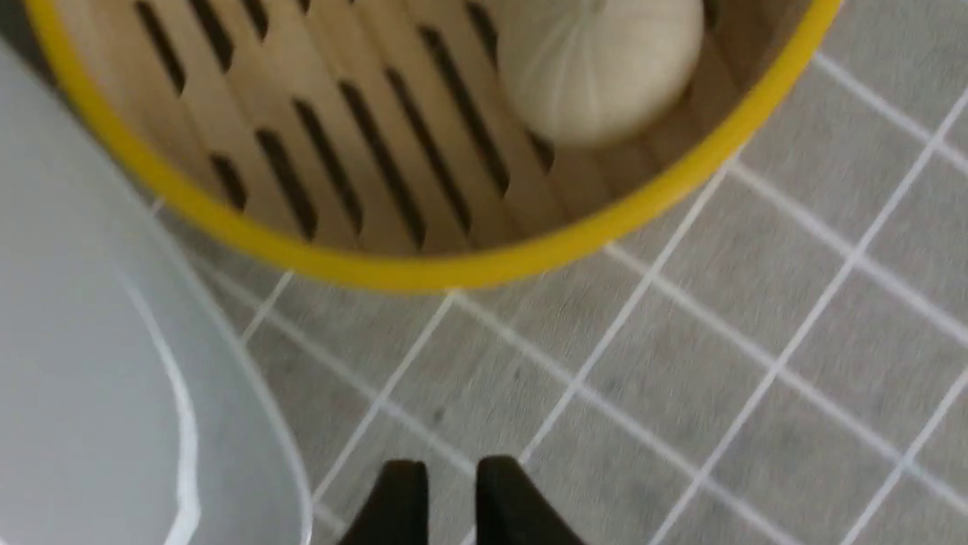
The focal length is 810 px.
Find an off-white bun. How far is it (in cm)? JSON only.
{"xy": [598, 54], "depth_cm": 20.1}
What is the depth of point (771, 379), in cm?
26.0
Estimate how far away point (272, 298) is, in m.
0.270
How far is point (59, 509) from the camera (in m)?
0.270
